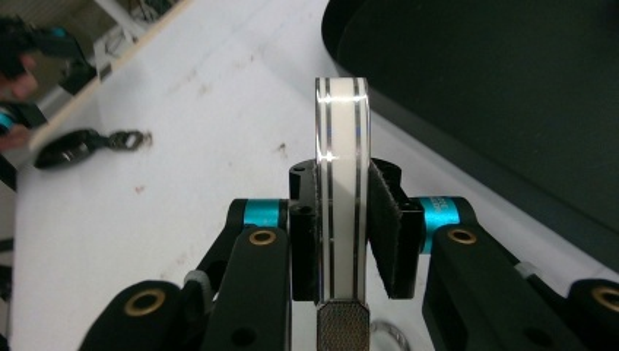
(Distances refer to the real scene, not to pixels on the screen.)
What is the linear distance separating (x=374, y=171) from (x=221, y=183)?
0.163 metres

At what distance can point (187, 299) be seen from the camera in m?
0.058

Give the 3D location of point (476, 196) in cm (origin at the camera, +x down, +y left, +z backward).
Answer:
(1.1, -8.2, -15.5)

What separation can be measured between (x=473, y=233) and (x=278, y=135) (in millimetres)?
177

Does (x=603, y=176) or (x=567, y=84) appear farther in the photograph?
(x=567, y=84)

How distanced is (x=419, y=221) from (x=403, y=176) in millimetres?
107

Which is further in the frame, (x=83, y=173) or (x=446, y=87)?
(x=83, y=173)

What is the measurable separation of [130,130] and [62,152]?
3.35 inches

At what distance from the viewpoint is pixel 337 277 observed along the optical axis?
0.085 m

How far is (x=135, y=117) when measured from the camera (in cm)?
33.0

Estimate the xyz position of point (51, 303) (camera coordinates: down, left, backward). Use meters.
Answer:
(0.100, 0.201, -0.246)

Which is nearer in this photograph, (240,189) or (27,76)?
(240,189)

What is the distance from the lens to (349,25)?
0.250 meters

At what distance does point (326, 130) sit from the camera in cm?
8.8

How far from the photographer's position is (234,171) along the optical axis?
23.1 centimetres

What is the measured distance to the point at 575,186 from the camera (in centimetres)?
13.8

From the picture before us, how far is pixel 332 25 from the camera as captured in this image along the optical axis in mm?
234

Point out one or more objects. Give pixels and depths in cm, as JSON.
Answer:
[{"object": "dark tray", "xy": [475, 88], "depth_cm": 18.2}]
